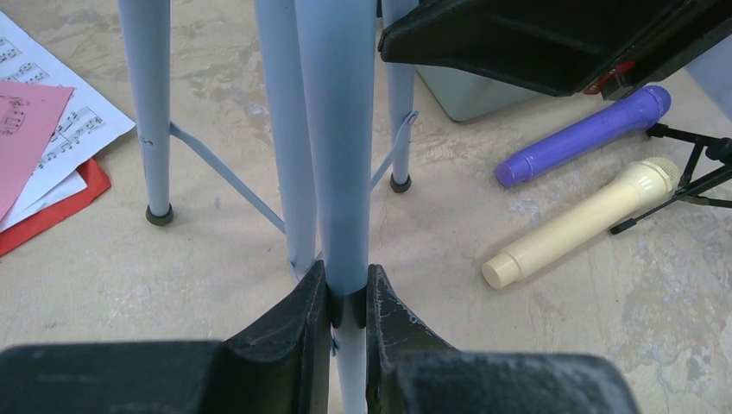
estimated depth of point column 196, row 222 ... 31 centimeters.
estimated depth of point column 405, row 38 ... 13 centimeters.
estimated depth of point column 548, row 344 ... 32 centimeters.
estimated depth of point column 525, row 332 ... 32 centimeters.
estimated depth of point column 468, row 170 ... 38 centimeters.
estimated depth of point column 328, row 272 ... 11 centimeters.
